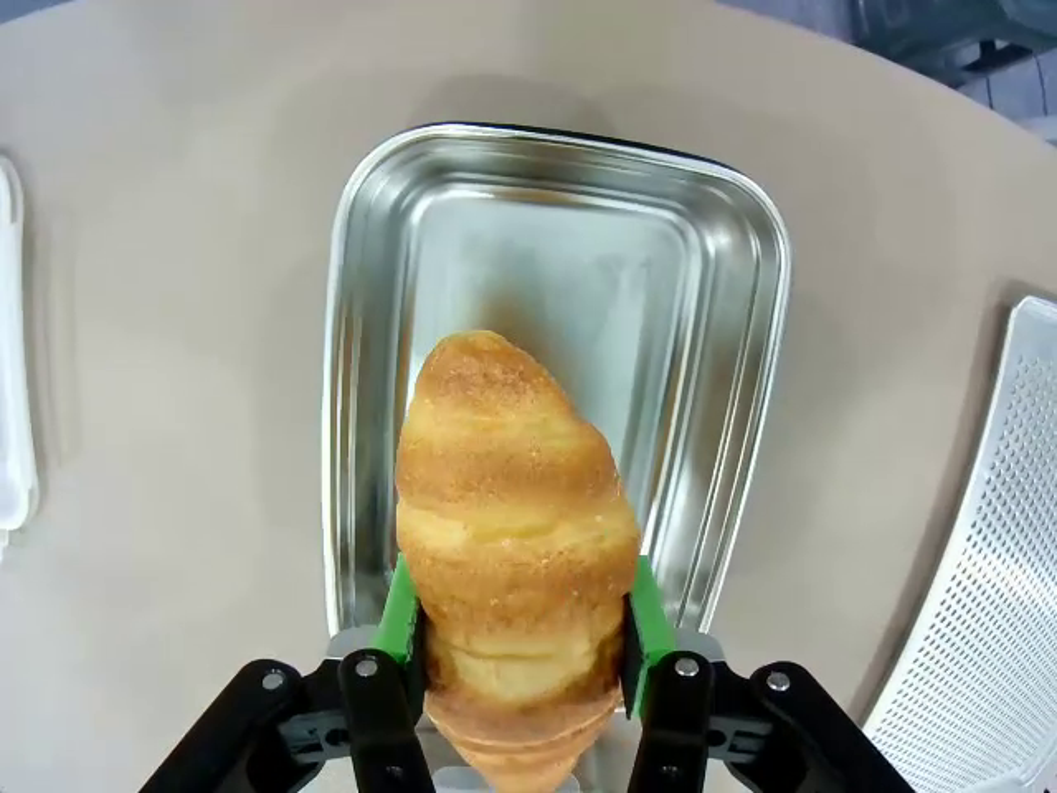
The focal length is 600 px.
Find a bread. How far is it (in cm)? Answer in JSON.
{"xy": [516, 531], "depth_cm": 11.1}
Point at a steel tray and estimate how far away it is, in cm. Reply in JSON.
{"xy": [564, 280], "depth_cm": 20.6}
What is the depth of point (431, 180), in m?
0.185
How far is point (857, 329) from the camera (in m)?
0.216
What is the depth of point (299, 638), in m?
0.252
